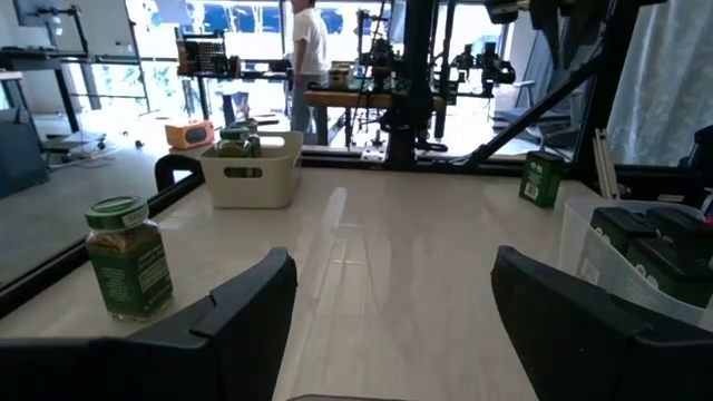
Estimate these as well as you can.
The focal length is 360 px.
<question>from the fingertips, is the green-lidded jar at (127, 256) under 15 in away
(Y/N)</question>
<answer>Y</answer>
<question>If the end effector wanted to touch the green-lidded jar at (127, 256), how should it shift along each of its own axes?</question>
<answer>left: 8.3 in, down: 3.7 in and forward: 7.0 in</answer>
